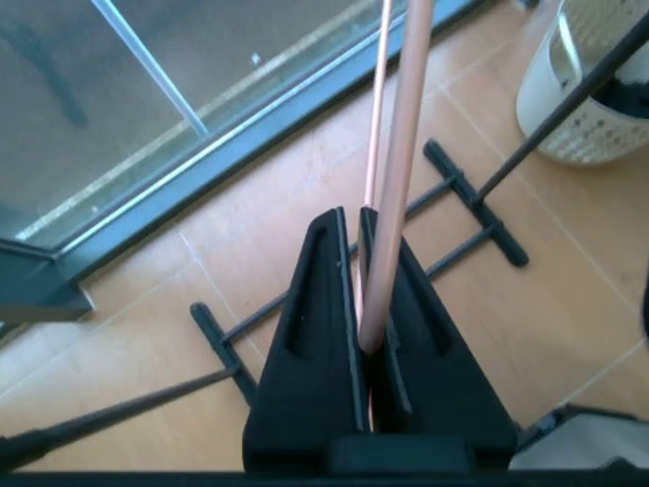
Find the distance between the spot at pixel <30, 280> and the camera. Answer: 99.4cm
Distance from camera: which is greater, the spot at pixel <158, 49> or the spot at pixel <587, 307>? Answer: the spot at pixel <587, 307>
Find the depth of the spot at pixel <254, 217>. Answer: 117.9cm
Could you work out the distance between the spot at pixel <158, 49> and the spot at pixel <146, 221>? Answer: 47.0cm
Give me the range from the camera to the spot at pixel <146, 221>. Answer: 113.7cm
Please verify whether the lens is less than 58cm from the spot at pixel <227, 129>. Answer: no
